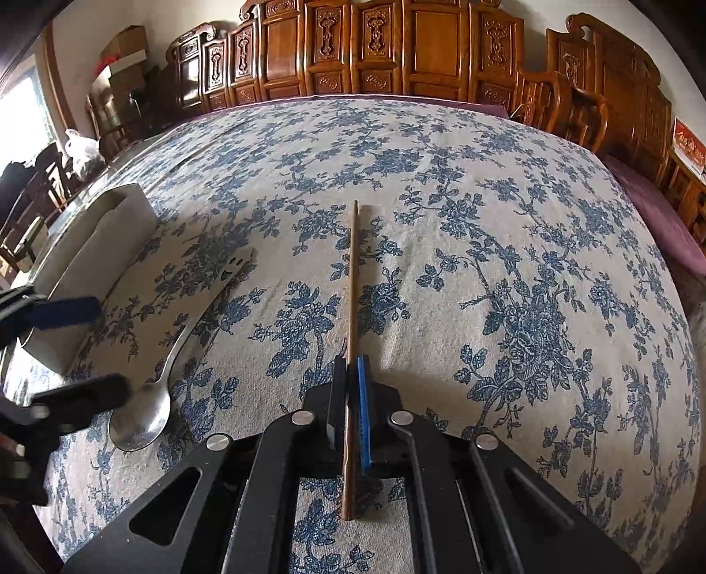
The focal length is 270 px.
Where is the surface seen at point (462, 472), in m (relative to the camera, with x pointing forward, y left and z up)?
(0.065, -0.033, -0.053)

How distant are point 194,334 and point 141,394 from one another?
0.184 feet

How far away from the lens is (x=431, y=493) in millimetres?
49

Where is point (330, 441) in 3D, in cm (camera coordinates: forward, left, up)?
(7.3, 0.6, -4.3)

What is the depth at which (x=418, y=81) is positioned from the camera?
798 mm

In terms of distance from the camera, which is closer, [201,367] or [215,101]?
[201,367]

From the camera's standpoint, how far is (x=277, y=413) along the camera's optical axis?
0.12 m

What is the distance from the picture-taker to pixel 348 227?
0.19 m

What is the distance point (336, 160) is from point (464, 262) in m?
0.18

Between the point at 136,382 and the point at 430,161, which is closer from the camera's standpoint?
the point at 136,382

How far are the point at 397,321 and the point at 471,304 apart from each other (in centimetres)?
4.5

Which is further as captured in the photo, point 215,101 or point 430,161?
point 215,101

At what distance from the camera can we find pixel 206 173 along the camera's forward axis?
0.29 meters

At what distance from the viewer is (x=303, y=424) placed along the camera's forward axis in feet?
0.24

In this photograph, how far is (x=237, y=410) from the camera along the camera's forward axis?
0.12m

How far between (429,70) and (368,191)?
997mm

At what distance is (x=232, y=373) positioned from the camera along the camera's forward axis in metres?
0.13
